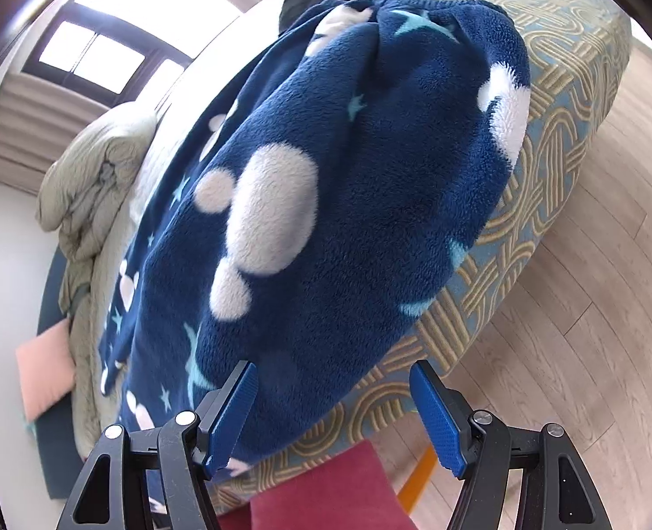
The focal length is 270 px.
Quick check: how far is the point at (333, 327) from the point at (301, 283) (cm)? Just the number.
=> 2.6
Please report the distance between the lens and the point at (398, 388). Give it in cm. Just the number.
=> 14.7
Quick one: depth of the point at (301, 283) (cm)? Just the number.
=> 12.8
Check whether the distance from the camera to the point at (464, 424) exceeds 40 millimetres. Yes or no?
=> Yes
